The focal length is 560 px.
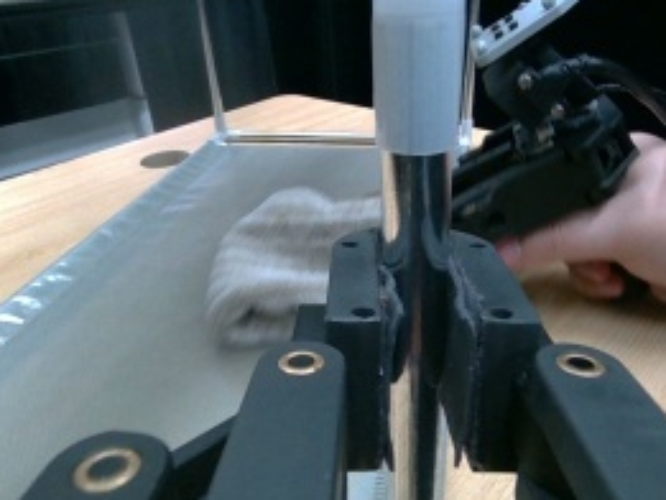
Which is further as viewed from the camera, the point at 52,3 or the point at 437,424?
the point at 52,3

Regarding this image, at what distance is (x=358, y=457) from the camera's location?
0.09 meters

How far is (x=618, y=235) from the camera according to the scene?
251 mm

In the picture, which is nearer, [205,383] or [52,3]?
[205,383]

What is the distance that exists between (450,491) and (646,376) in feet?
0.39

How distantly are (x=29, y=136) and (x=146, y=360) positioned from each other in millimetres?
1691

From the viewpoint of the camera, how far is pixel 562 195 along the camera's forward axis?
0.25 metres

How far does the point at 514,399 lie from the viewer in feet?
0.26

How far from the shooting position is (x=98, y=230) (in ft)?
1.42

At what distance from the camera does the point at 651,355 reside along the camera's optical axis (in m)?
0.27

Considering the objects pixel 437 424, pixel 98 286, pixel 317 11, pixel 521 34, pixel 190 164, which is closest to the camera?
pixel 437 424

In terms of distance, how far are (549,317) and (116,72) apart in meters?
1.90

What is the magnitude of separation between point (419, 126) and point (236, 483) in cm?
5.5

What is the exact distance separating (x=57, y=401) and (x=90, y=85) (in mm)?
1823

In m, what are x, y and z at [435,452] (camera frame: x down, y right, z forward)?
(0.038, 0.019, 0.104)

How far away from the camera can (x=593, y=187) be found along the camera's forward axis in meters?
0.25

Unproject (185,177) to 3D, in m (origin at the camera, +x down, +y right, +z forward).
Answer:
(-0.068, -0.137, 0.522)

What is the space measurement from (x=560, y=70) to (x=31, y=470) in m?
0.28

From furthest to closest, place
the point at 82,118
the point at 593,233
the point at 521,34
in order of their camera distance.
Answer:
the point at 82,118, the point at 593,233, the point at 521,34

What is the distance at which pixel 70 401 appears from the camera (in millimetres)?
275

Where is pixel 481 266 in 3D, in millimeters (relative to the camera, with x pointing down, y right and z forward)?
(3, 25, 93)

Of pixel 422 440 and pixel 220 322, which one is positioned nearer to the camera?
pixel 422 440

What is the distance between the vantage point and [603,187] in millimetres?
247
